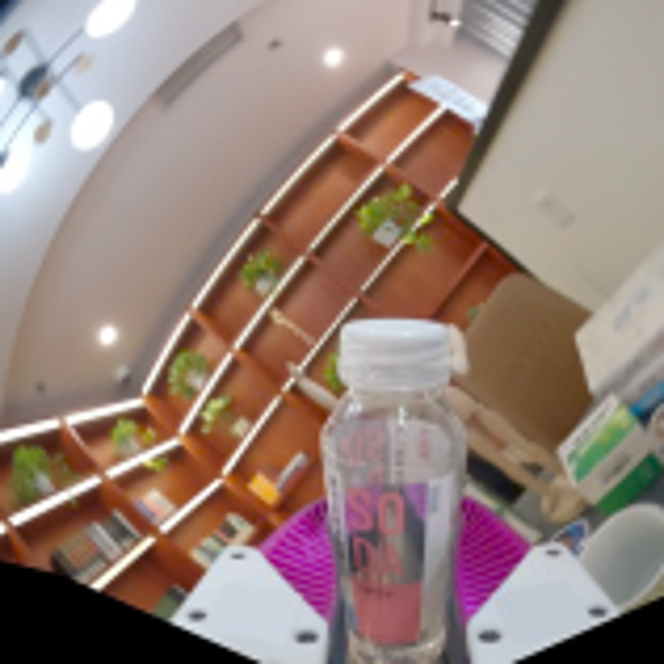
1. Depth to the surface at [607, 392], please. A rough figure will do. Reply in plain English.
0.3 metres from the camera.
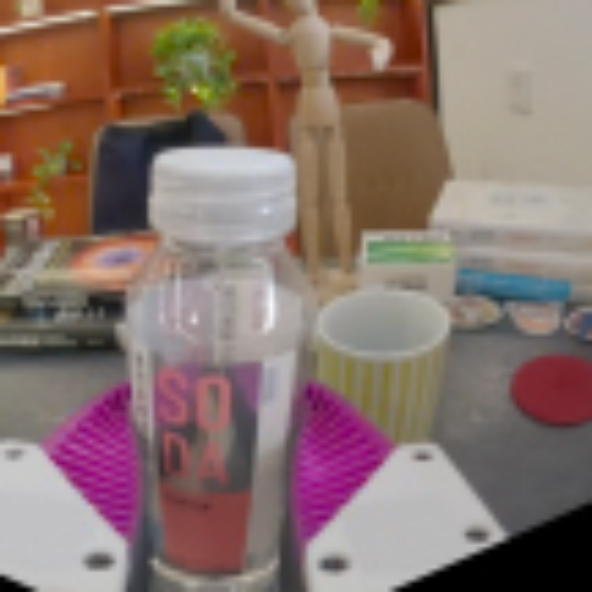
2. Depth to the surface at [512, 446], please. A rough figure will do. Reply in plain English.
0.3 metres from the camera.
